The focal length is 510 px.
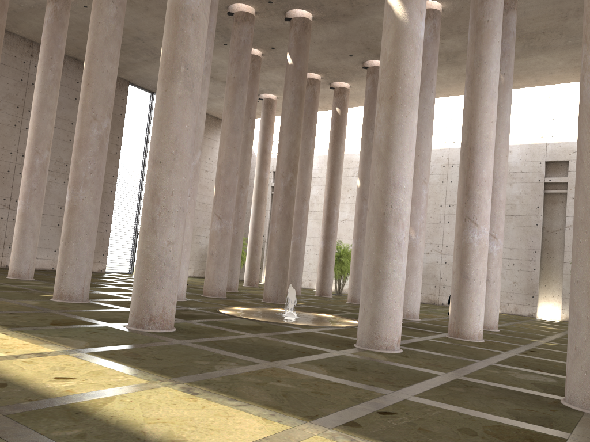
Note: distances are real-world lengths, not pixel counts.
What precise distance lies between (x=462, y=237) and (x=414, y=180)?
4.59m

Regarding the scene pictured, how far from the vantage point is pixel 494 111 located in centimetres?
1250

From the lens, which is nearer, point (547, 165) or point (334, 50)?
point (334, 50)

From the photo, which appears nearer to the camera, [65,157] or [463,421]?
[463,421]

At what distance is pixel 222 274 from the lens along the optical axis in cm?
1769

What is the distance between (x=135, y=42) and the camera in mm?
22629

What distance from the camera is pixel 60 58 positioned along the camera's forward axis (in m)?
18.5

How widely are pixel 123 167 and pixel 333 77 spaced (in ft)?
41.0

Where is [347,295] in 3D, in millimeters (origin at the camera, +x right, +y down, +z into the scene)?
(2819, 4034, 27627)

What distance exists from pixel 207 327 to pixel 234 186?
866cm

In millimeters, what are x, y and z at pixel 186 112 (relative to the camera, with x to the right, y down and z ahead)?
(-1970, -1970, 9270)

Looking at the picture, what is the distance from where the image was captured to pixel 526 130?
81.4 ft

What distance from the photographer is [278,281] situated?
17.6 meters

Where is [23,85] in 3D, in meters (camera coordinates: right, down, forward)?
(-12.38, -6.20, 23.34)

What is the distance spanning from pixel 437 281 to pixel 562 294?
5.73 metres

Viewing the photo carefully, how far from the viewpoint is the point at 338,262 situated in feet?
89.3

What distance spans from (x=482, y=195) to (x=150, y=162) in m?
7.73

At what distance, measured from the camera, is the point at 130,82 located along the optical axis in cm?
2817

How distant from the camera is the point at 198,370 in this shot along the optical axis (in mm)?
6208

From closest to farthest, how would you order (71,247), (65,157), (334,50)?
(71,247), (334,50), (65,157)

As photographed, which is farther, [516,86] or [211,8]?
[516,86]

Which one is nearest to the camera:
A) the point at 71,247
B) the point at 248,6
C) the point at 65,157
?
the point at 71,247

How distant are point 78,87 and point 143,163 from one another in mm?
5411
